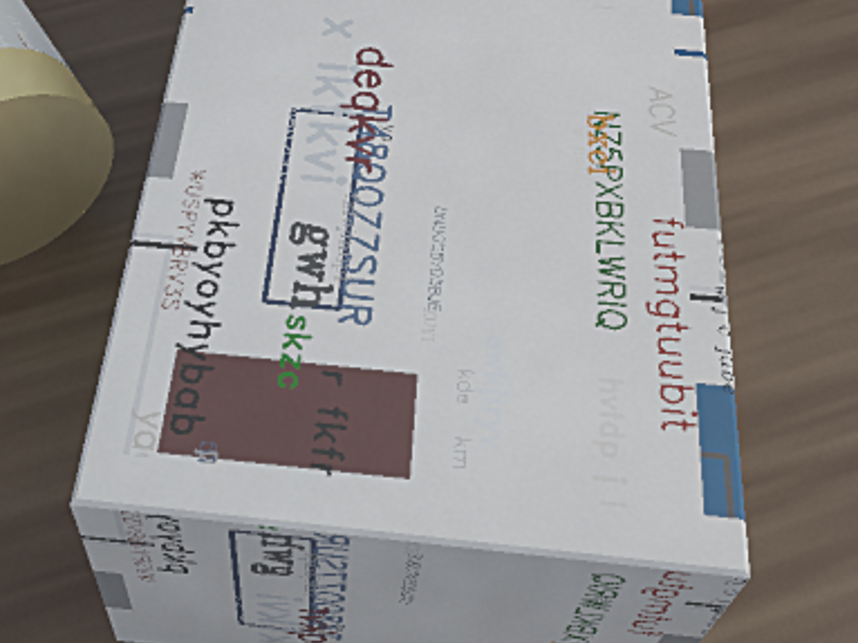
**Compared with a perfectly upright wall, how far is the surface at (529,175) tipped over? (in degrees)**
90

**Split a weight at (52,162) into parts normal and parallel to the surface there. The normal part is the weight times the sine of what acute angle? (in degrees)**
0

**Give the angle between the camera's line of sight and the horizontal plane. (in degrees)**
58

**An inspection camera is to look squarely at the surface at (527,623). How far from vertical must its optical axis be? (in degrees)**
90

